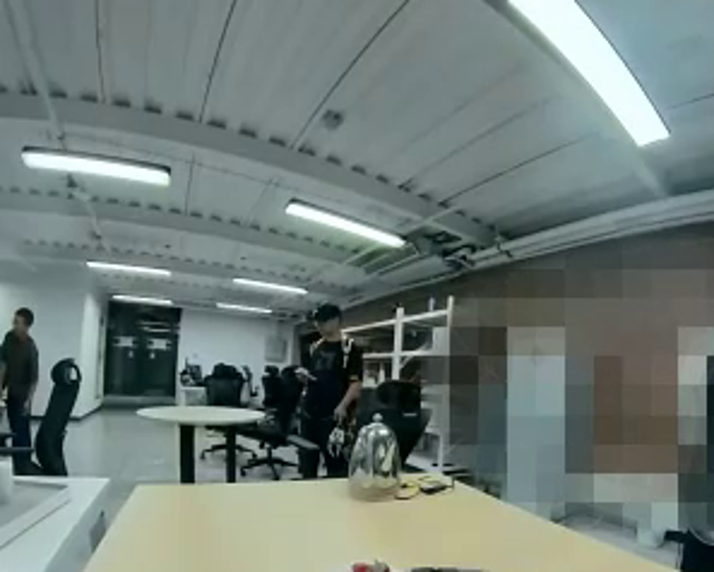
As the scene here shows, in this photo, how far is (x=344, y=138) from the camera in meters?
2.87

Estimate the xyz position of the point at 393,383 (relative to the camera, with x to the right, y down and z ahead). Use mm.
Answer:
(163, 450, 1655)

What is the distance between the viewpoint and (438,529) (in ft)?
2.16

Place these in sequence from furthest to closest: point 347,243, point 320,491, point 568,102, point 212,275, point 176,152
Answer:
point 212,275 → point 347,243 → point 176,152 → point 568,102 → point 320,491

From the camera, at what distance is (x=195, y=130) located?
2709 millimetres

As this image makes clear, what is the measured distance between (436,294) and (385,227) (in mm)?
1180

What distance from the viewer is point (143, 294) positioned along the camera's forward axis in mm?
5580

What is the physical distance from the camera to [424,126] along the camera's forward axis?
2.61 metres

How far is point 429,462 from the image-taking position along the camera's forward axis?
3538 mm

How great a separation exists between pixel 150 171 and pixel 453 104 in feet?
7.08

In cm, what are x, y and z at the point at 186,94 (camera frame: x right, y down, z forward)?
(-116.4, -133.4, 245.9)

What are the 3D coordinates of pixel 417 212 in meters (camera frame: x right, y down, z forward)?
(0.548, -0.700, 3.494)

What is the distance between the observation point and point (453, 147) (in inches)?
109.97

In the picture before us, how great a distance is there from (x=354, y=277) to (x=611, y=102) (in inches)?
174.94

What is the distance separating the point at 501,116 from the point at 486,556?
2.58m

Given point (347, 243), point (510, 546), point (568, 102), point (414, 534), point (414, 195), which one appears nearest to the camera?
point (510, 546)

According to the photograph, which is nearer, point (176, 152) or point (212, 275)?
point (176, 152)

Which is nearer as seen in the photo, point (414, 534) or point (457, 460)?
point (414, 534)

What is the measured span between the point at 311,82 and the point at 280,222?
2274 millimetres

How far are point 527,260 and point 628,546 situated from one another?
2891 mm

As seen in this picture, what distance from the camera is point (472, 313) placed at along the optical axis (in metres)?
3.86

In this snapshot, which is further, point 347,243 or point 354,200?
point 347,243

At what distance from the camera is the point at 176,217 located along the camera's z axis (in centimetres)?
429.2
